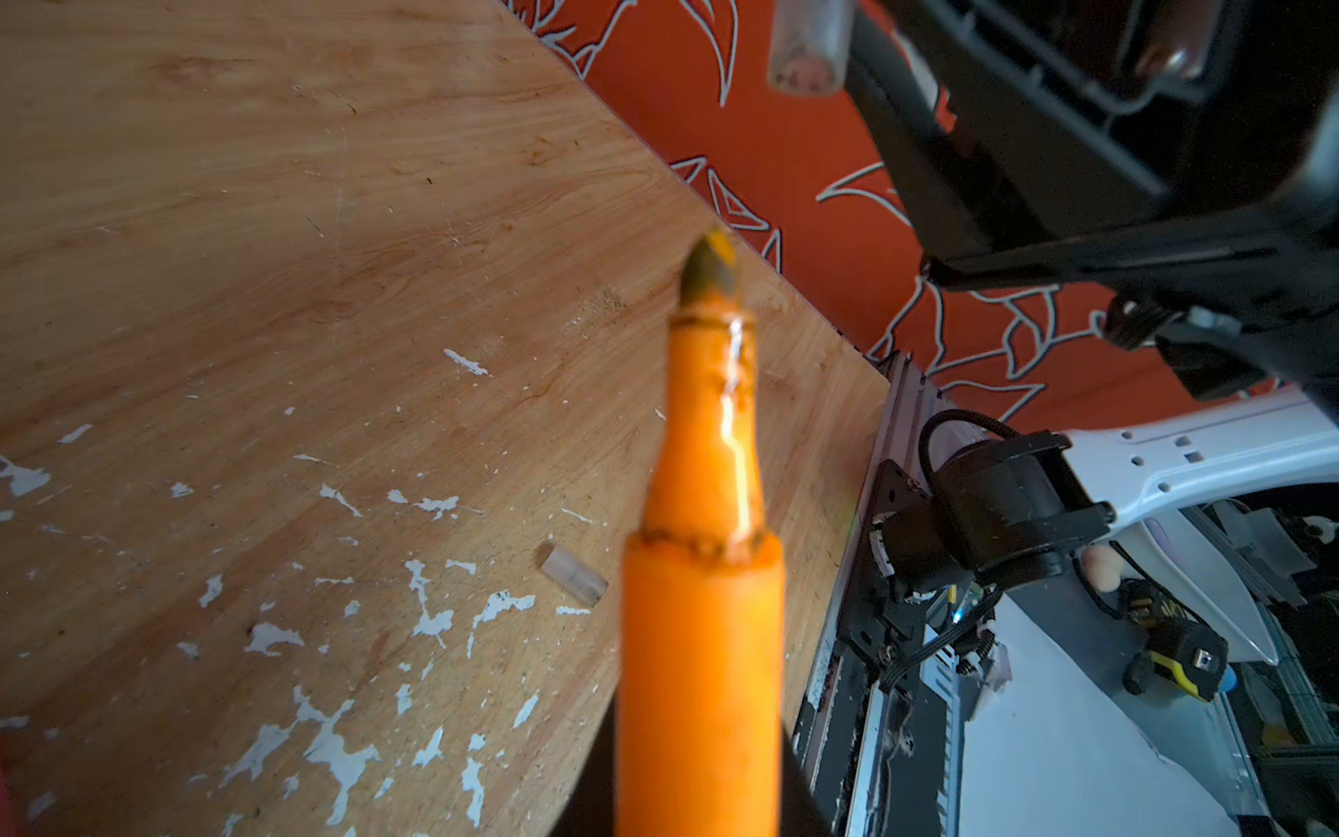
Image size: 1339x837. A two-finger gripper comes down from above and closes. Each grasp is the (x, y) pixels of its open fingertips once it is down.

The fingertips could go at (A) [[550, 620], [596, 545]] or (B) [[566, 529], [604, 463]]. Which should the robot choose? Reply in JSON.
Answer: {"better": "A", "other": "misses"}

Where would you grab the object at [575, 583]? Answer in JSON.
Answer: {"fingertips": [[552, 608], [589, 550]]}

